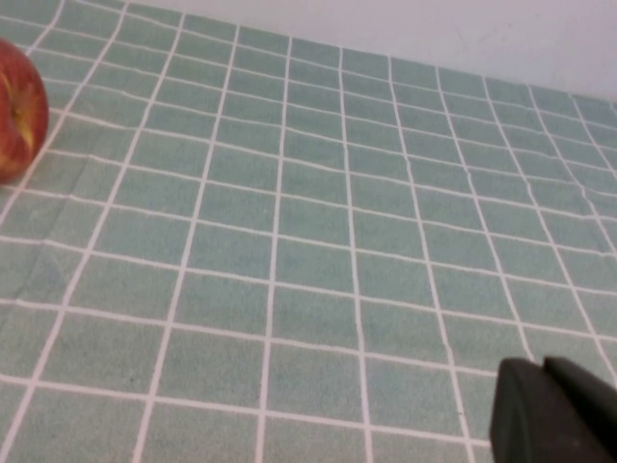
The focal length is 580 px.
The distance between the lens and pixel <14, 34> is 45 centimetres.
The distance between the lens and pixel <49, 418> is 25 centimetres.
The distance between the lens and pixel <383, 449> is 28 centimetres.
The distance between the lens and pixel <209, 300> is 31 centimetres.
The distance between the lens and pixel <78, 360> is 27 centimetres.
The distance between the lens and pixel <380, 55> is 57 centimetres.
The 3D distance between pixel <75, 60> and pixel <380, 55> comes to 28 centimetres.
